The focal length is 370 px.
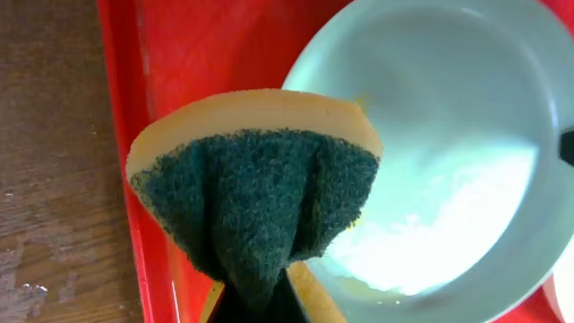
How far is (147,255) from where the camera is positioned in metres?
0.168

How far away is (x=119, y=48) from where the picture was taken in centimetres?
15.2

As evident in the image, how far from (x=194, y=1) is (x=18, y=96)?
89 millimetres

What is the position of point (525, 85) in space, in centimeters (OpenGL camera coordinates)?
(13.5, 4.3, -21.6)

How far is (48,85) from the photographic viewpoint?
156 millimetres

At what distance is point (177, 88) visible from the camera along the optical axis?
0.558ft

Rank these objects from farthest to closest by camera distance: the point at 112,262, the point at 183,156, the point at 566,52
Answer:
the point at 566,52 → the point at 112,262 → the point at 183,156

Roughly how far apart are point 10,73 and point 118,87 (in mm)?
49

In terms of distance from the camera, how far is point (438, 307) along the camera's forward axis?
0.721 feet

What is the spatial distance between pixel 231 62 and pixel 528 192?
189mm

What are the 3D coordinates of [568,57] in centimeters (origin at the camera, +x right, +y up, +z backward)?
(15.4, 5.7, -21.0)

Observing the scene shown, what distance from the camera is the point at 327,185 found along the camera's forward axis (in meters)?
0.074

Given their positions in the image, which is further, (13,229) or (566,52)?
(566,52)

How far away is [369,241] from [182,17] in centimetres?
15.0

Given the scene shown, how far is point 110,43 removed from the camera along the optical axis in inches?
5.79

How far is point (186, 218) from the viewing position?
73mm

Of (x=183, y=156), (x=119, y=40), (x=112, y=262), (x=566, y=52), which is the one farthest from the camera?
(x=566, y=52)

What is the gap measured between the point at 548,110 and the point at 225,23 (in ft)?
0.617

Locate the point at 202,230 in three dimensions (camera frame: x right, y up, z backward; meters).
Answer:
(-0.018, -0.014, -0.075)

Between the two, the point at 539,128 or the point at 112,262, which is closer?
the point at 112,262

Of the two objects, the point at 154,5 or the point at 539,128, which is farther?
the point at 539,128

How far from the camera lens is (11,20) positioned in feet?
0.488

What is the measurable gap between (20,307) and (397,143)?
0.204m
